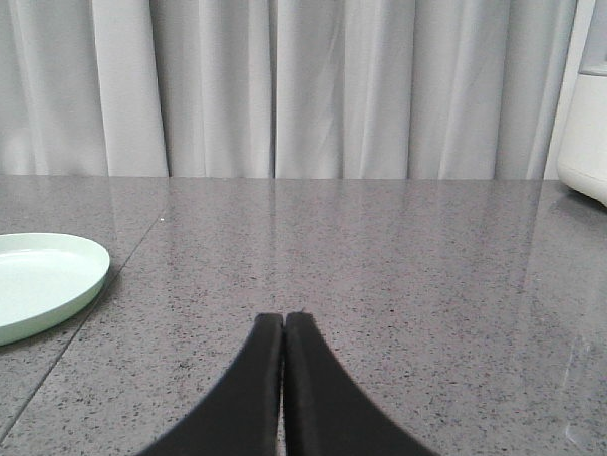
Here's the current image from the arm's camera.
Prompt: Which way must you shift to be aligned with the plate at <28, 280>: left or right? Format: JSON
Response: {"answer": "left"}

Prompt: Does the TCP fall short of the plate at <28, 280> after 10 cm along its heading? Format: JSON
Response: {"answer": true}

